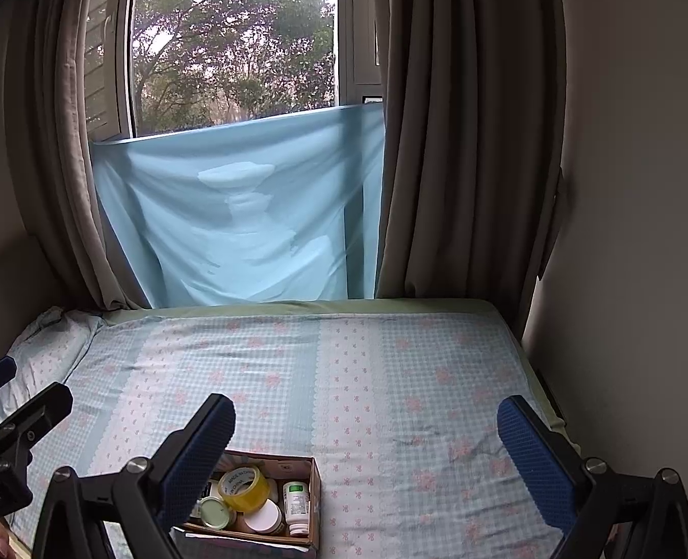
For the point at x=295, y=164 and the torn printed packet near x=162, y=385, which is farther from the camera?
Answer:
Not found.
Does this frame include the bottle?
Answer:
Yep.
